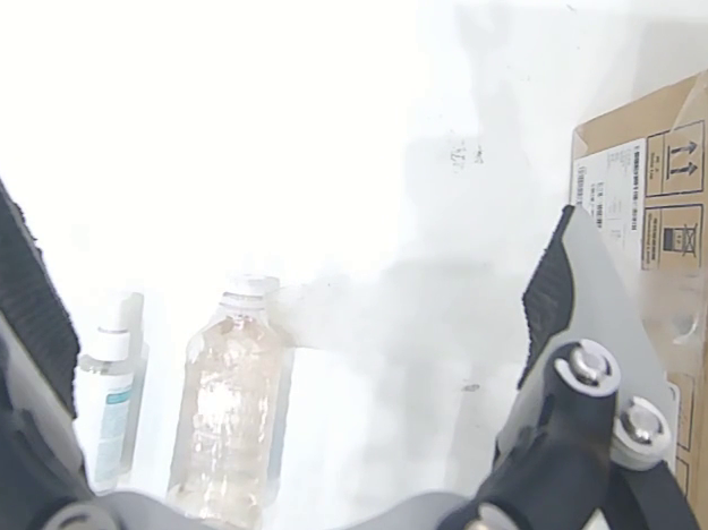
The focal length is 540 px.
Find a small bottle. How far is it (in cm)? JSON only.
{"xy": [233, 359], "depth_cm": 37.3}
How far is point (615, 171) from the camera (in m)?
0.32
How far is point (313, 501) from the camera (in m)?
0.39
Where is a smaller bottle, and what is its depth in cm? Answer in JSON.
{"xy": [103, 367], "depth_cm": 38.3}
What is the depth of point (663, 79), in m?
0.39
